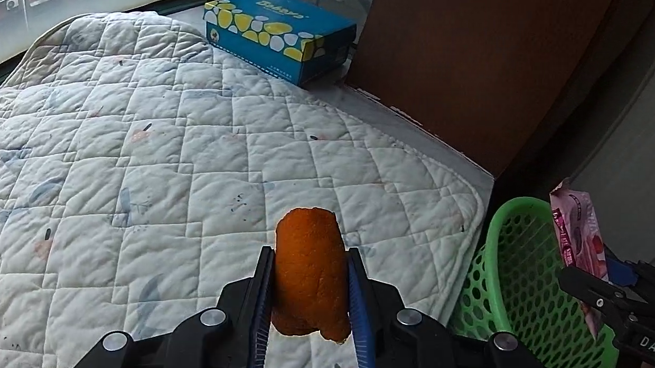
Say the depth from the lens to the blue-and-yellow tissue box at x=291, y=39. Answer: The camera is 434 millimetres from the blue-and-yellow tissue box at x=291, y=39.
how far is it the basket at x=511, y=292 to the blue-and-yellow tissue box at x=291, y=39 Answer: That's roughly 524 millimetres.
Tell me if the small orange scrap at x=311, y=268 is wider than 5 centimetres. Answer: No.
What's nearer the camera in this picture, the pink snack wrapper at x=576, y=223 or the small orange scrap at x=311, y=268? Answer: Pretty sure it's the small orange scrap.
